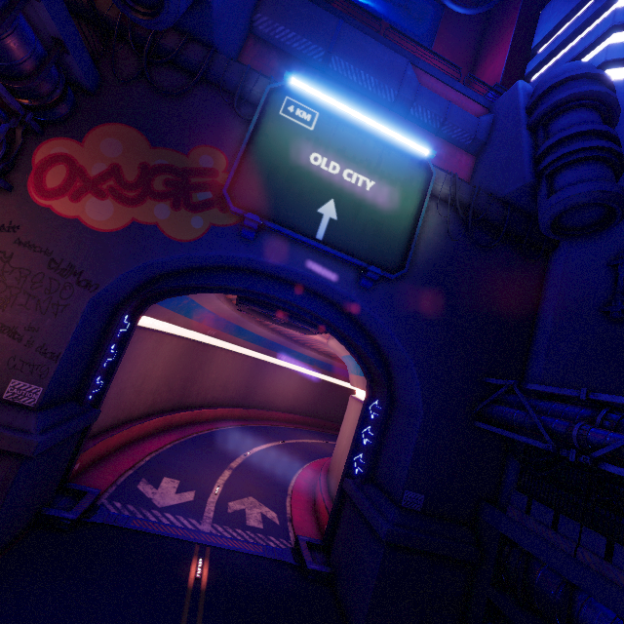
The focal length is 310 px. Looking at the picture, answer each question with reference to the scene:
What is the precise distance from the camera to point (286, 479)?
24562 mm

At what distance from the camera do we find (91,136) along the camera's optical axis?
10961 mm

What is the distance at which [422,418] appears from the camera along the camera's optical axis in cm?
1303

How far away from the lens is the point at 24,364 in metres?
9.87

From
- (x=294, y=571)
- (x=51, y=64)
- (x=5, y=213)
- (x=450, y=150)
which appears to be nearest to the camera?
(x=51, y=64)

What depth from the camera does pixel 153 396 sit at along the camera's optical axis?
76.8 ft

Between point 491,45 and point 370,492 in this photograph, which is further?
point 491,45

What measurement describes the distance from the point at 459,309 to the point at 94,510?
1800 cm

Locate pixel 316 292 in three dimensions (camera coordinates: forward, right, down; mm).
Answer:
(14688, 207, -895)

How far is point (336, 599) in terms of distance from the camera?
13164 mm

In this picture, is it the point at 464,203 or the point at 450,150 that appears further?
the point at 450,150

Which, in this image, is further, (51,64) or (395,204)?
(395,204)

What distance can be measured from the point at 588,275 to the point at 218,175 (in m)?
16.6

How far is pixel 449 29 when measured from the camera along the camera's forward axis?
2897 cm

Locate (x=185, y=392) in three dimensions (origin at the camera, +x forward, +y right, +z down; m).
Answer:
(28.59, -11.57, 7.37)

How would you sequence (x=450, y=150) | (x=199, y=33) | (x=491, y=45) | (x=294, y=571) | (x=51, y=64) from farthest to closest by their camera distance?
(x=491, y=45)
(x=450, y=150)
(x=294, y=571)
(x=199, y=33)
(x=51, y=64)

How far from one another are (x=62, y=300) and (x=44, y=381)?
104 inches

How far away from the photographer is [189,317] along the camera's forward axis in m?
23.4

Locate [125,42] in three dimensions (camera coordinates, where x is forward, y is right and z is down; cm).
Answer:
(1114, -667, -963)

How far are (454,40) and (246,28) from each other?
25090 millimetres

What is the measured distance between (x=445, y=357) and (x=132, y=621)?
45.8 feet

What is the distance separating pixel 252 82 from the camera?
40.0 ft

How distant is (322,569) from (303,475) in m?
12.6
